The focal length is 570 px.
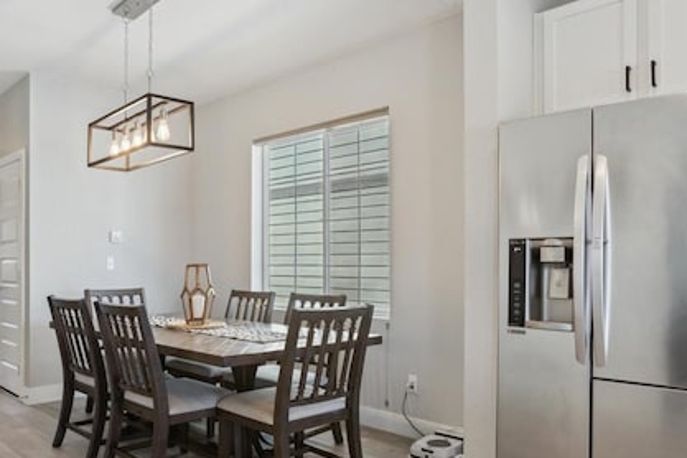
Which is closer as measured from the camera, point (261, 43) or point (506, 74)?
point (506, 74)

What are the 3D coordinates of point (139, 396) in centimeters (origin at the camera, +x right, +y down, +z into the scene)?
(-105, 86, 280)

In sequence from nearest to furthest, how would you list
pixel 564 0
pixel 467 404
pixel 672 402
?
pixel 672 402
pixel 467 404
pixel 564 0

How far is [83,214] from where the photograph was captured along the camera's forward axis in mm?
4863

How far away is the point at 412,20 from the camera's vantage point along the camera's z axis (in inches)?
148

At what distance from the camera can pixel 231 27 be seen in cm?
382

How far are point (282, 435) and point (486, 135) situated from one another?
1.67 meters

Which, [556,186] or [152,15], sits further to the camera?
[152,15]

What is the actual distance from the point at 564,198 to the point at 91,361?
102 inches

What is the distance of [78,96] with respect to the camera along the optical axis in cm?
488

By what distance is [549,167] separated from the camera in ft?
8.01

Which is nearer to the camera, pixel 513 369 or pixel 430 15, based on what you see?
pixel 513 369

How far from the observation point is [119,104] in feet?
17.0

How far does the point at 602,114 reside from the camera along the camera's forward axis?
2.33 m

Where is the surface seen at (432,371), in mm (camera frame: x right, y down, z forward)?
(565, 918, 3648)

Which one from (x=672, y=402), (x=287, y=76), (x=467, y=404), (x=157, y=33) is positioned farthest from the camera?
(x=287, y=76)

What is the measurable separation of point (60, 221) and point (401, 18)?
320 centimetres

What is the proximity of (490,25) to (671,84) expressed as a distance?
81 centimetres

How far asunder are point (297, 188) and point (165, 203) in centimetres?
158

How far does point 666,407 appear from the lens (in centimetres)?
211

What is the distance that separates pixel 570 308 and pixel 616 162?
1.99 feet

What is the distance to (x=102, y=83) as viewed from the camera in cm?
492

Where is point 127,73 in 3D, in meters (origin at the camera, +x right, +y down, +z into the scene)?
(-1.80, -1.29, 4.68)
